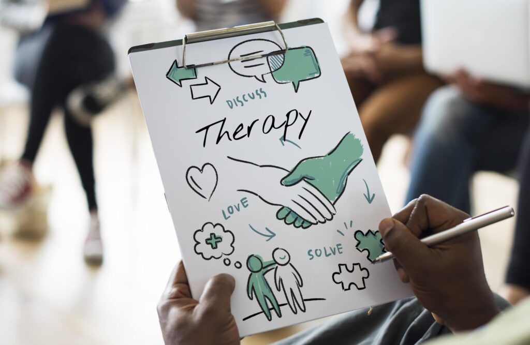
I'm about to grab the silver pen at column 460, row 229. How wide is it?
My estimate is 9 millimetres.
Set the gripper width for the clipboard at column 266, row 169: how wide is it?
205 millimetres, roughly.
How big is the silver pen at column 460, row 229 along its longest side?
That's around 136 millimetres.
